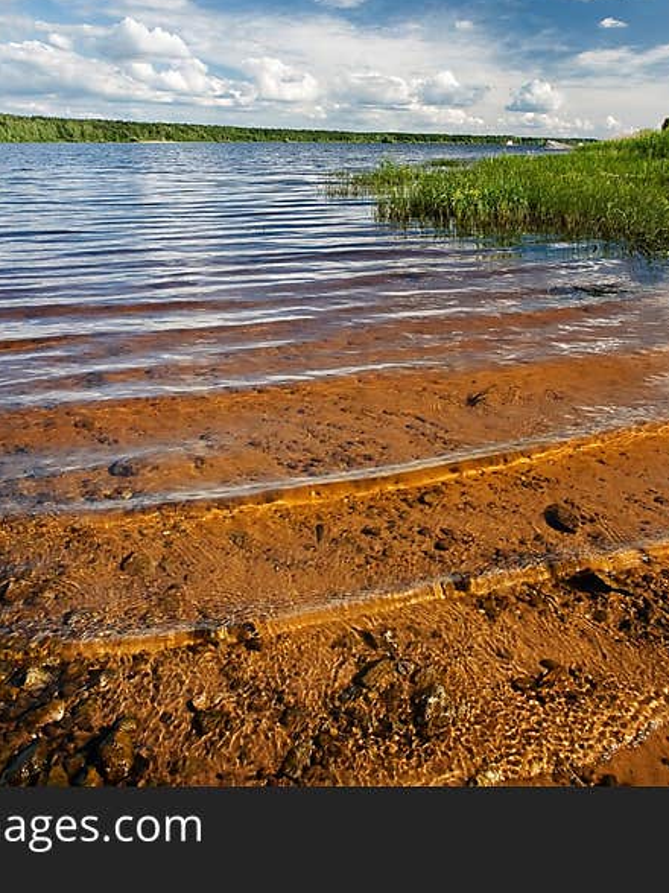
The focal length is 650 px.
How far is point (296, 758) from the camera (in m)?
1.891
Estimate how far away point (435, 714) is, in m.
2.059
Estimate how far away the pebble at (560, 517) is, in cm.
323.2
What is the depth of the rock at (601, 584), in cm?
272.1
